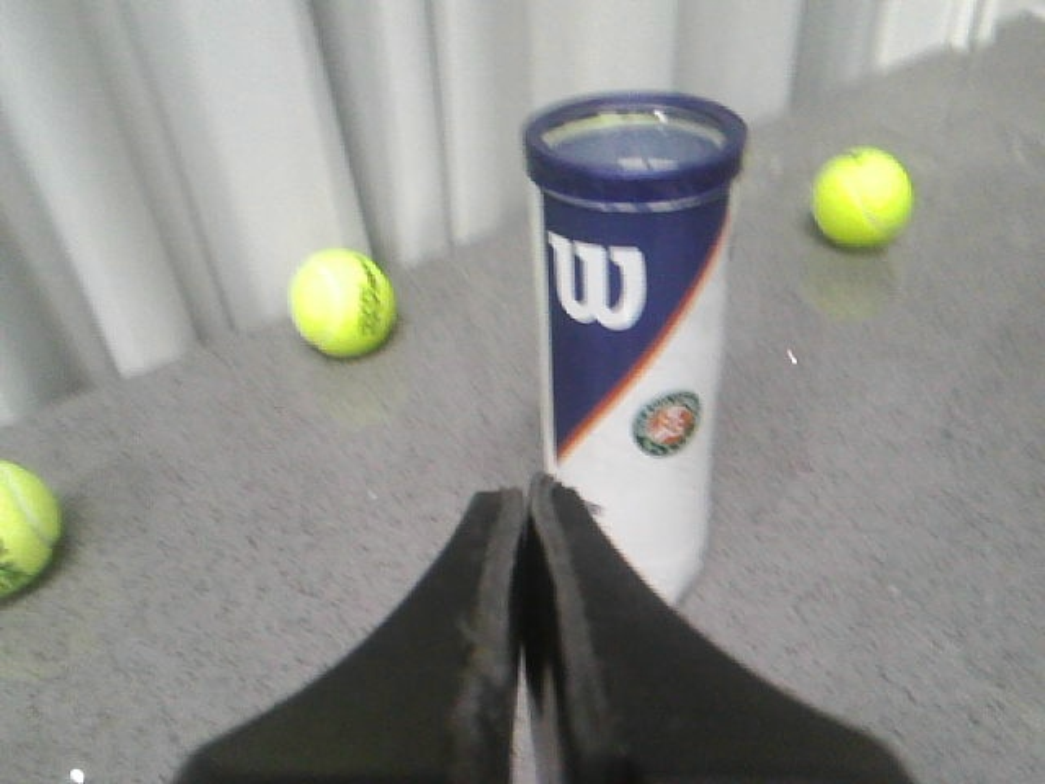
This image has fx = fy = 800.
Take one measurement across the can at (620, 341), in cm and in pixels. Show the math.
True size ≈ 6.7 cm
Endpoints: (541, 334), (721, 351)
Size in pixels = √((721 − 541)² + (351 − 334)²) = 181 px
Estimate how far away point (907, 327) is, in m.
0.525
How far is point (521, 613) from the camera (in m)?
0.101
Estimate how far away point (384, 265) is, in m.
0.632
